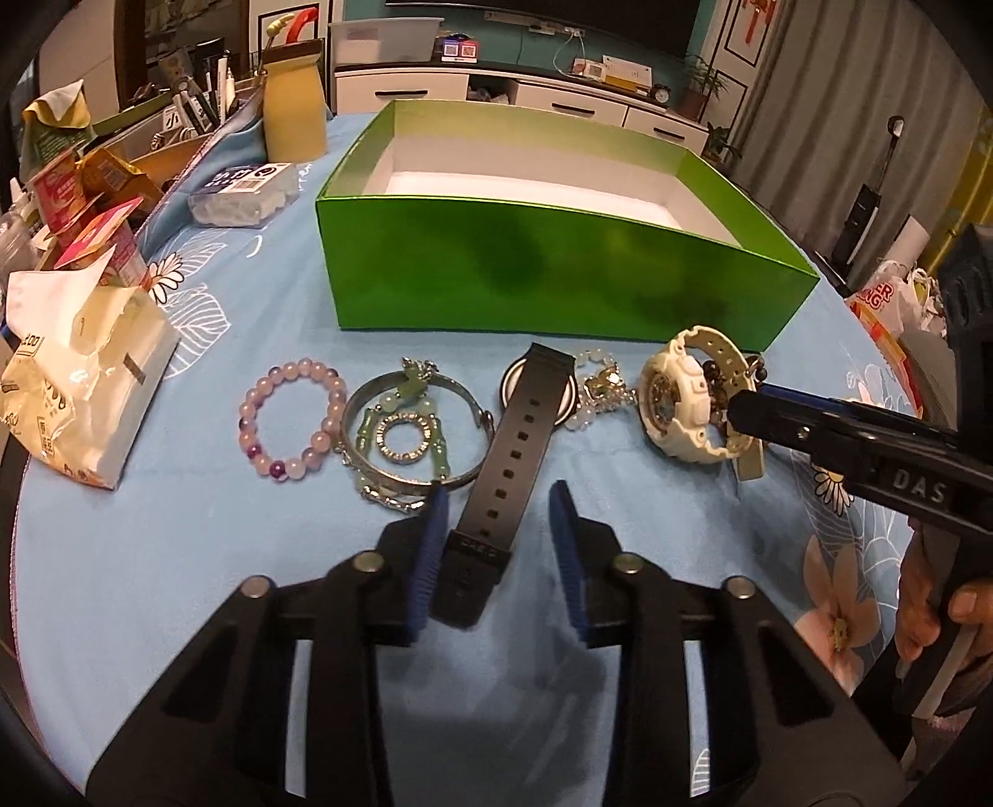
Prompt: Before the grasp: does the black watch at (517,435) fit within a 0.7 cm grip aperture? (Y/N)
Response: N

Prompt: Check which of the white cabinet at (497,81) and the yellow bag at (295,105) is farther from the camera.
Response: Given the white cabinet at (497,81) and the yellow bag at (295,105), the farther one from the lens is the white cabinet.

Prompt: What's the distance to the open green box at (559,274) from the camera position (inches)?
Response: Looking through the camera, the open green box at (559,274) is about 6.4 in away.

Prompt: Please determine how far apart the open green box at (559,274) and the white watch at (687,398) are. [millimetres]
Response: The distance separating the open green box at (559,274) and the white watch at (687,398) is roughly 77 mm.

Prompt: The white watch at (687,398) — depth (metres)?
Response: The white watch at (687,398) has a depth from the camera of 0.139 m.

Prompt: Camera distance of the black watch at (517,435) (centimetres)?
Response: In this image, the depth of the black watch at (517,435) is roughly 12.6 cm.

